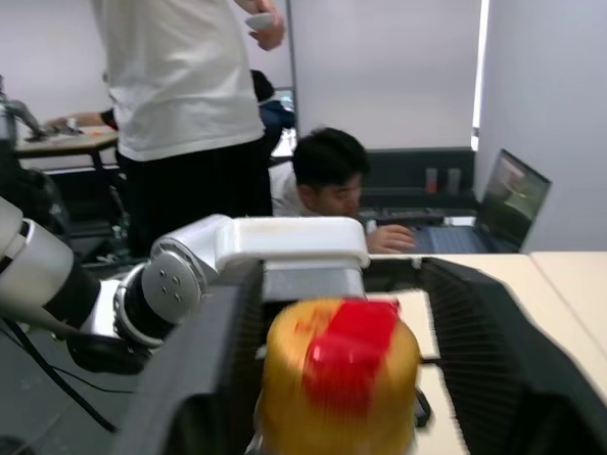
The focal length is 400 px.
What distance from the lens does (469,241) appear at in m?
0.955

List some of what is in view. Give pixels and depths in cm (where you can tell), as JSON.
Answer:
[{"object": "standing person", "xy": [184, 70], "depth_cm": 87.4}, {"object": "seated person", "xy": [333, 176]}, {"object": "laptop", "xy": [508, 206]}, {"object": "yellow cap", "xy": [337, 392], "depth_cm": 6.9}]

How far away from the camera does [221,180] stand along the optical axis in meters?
0.932

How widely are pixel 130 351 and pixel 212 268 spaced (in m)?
0.116

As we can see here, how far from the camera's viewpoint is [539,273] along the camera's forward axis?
0.559 meters

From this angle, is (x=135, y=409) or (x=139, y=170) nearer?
(x=135, y=409)

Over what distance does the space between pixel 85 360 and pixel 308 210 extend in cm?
77.9

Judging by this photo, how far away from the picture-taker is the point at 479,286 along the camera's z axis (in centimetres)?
8.0

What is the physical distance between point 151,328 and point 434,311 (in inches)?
8.94

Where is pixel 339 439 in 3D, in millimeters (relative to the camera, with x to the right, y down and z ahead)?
(6, 37, 70)

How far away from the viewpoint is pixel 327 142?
36.97 inches

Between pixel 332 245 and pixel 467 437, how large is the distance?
58mm

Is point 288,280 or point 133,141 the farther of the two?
point 133,141

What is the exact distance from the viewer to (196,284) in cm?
23.4

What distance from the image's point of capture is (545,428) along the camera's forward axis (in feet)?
0.217

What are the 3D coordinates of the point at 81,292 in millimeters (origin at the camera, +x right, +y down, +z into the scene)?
(-164, 48, 295)

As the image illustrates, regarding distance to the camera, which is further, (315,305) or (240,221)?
(240,221)

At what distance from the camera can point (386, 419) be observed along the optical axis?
0.070 metres
